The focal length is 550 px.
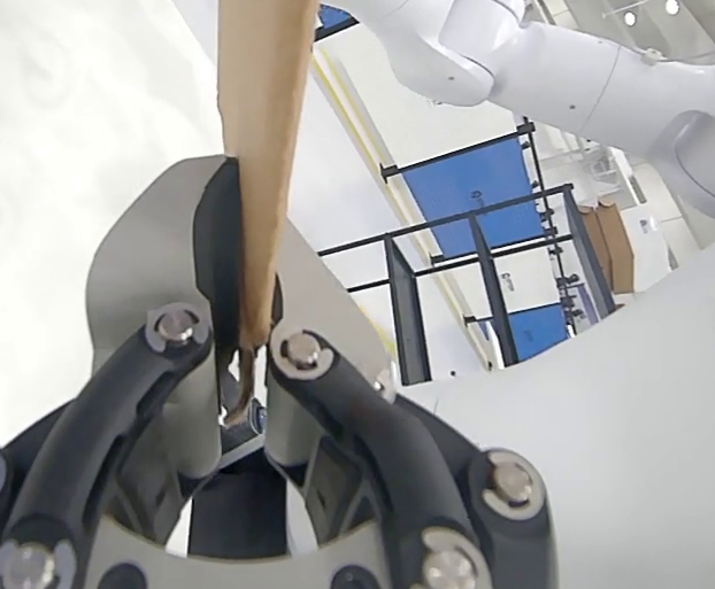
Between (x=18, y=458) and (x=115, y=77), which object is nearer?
(x=18, y=458)

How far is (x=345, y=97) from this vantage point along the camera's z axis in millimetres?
3754

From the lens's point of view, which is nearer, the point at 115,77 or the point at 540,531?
the point at 540,531

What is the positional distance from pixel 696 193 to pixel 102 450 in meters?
0.607

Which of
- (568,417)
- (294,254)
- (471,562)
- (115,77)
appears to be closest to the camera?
(471,562)

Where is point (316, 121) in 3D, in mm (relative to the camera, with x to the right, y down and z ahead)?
(-223, -1002, 3131)

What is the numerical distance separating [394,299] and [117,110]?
1.785m

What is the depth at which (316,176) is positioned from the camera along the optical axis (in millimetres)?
2900

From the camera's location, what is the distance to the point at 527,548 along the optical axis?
75mm

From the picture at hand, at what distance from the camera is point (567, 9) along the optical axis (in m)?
5.508

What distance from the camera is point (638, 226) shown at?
2.033 metres

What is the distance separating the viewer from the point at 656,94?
0.521 metres

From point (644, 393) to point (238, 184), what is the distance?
41.9 centimetres

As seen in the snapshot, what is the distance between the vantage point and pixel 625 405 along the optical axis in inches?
18.26

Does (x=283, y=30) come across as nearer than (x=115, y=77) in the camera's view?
Yes

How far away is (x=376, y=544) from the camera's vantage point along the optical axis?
0.228 ft

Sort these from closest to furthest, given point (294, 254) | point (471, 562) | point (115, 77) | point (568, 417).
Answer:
point (471, 562) → point (294, 254) → point (115, 77) → point (568, 417)

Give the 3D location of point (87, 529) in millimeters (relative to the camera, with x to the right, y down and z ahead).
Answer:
(-31, 28, 64)

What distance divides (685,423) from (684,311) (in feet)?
0.259

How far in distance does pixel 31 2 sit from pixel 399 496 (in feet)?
1.461

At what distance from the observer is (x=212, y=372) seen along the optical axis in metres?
0.093

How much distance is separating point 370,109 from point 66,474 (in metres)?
4.114

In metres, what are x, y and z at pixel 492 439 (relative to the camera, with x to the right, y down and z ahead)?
(0.114, 0.123, 0.531)
